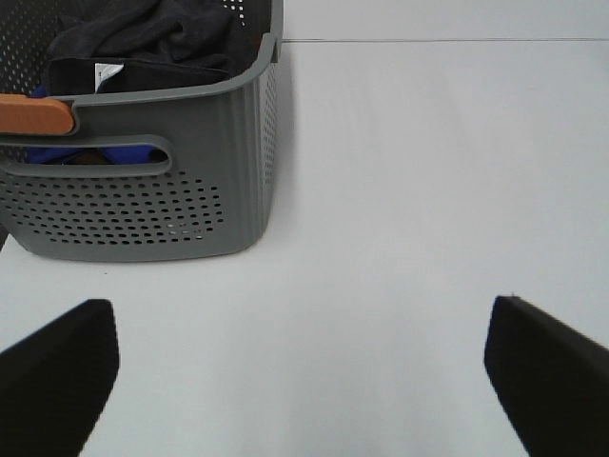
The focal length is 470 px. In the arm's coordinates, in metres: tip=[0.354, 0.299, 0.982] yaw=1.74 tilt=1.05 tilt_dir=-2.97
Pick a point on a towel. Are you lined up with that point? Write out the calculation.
Towel: at (151, 33)
Where the gripper would land if lowered straight down: below the picture
Gap right in the picture ≈ -0.149 m
Gap up in the picture ≈ 0.392 m
Picture right, in the arm's axes = (cos(yaw), sin(yaw)) = (cos(1.74), sin(1.74)) = (-0.168, 0.986)
Picture up, in the arm's axes = (-sin(yaw), cos(yaw)) = (-0.986, -0.168)
Move = gap right × picture right + gap up × picture up = -0.149 × (-0.168, 0.986) + 0.392 × (-0.986, -0.168) = (-0.361, -0.213) m
New position = tip + move = (0.354, 0.299) + (-0.361, -0.213) = (-0.007, 0.086) m
Distance to move = √((-0.361)² + (-0.213)²) = 0.419 m
Lined up (within 0.02 m)? 0.419 ≥ 0.02, so no
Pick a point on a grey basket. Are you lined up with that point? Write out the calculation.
Grey basket: at (190, 190)
Where the gripper would land if lowered straight down: below the picture
Gap right in the picture ≈ -0.083 m
Gap up in the picture ≈ 0.188 m
Picture right, in the arm's axes = (cos(yaw), sin(yaw)) = (cos(1.74), sin(1.74)) = (-0.168, 0.986)
Picture up, in the arm's axes = (-sin(yaw), cos(yaw)) = (-0.986, -0.168)
Move = gap right × picture right + gap up × picture up = -0.083 × (-0.168, 0.986) + 0.188 × (-0.986, -0.168) = (-0.171, -0.113) m
New position = tip + move = (0.354, 0.299) + (-0.171, -0.113) = (0.183, 0.186) m
Distance to move = √((-0.171)² + (-0.113)²) = 0.205 m
Lined up (within 0.02 m)? 0.205 ≥ 0.02, so no
